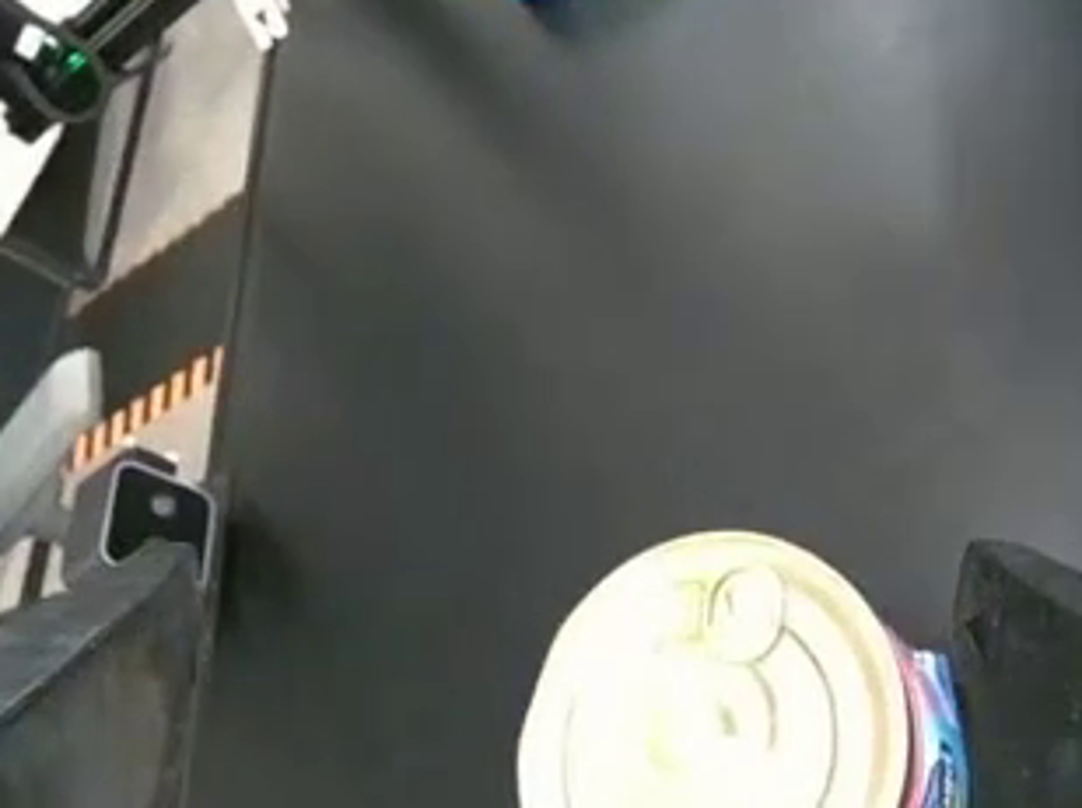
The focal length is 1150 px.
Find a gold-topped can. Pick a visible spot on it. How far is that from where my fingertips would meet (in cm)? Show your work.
Where the fingertips would meet: pixel (609, 603), depth ≈ 10.9 cm
Gold-topped can: pixel (733, 750), depth ≈ 21.7 cm
Ahead = object depth - fingertip depth = 21.7 - 10.9 = 10.8 cm
Right of the fingertips ≈ 3.4 cm
Down from the fingertips ≈ 4.6 cm
Distance = sqrt(ahead^2 + right^2 + down^2) = sqrt(10.8^2 + 3.4^2 + 4.6^2) = 12.2 cm
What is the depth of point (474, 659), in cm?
32.4
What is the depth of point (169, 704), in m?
0.098
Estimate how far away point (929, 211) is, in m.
0.291
